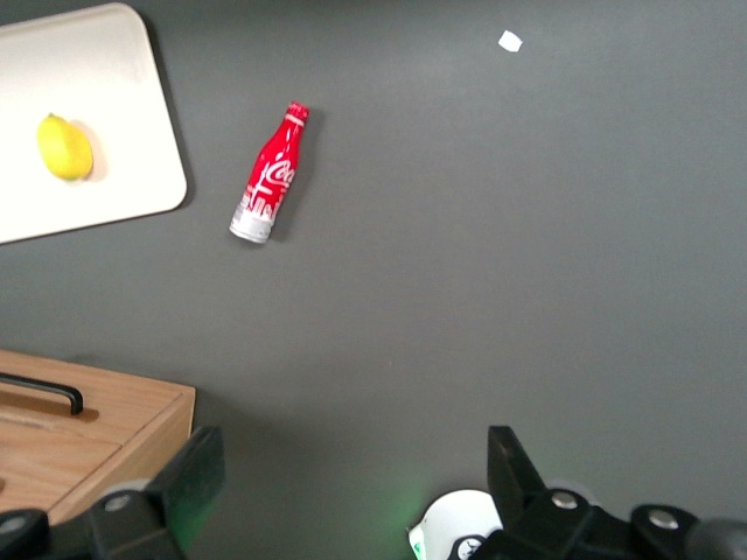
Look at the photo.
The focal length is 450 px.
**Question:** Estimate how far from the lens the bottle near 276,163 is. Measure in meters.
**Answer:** 0.559 meters.

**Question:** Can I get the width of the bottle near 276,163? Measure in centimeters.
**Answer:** 5.0 centimeters.

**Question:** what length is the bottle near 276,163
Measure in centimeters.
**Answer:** 18.3 centimeters.

